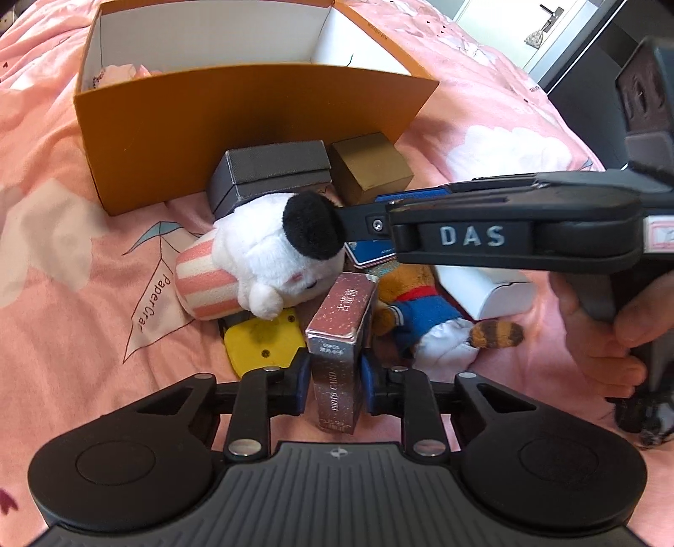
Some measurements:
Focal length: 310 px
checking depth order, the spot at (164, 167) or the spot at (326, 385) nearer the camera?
The spot at (326, 385) is nearer the lens.
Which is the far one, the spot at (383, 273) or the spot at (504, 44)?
The spot at (504, 44) is further away.
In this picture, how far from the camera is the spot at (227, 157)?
17.9 centimetres.
